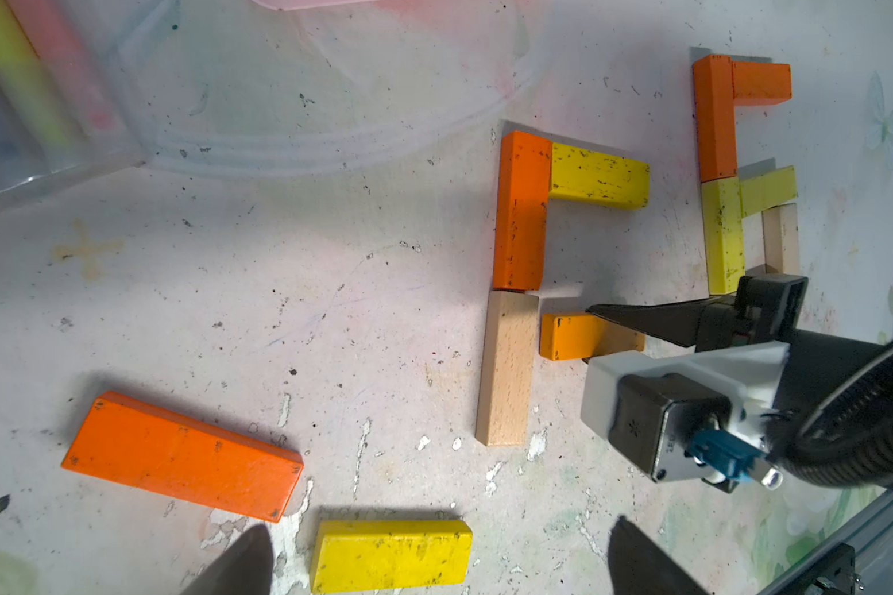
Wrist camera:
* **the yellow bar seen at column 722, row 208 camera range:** 0.32 m
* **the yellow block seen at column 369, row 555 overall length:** 0.09 m
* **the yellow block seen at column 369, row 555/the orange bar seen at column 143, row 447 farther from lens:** the yellow block
